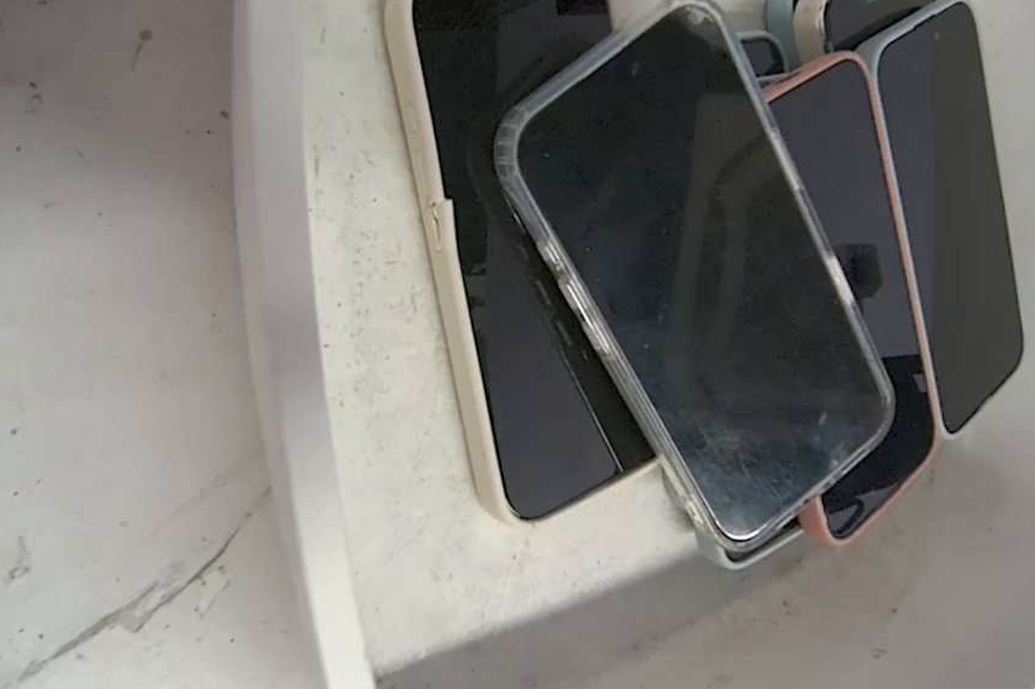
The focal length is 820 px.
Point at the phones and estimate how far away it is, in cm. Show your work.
Pixel: (685, 262)
Opposite edges: (584, 53), (833, 484)
Apparent size = √((833 - 584)² + (484 - 53)²) = 498 px
True size ≈ 16.2 cm
Depth = focal length × true size / apparent size = 820 × 16.2 / 498 = 26.7 cm
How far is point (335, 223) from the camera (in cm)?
21.1
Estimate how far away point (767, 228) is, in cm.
25.8
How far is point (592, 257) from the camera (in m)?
0.23
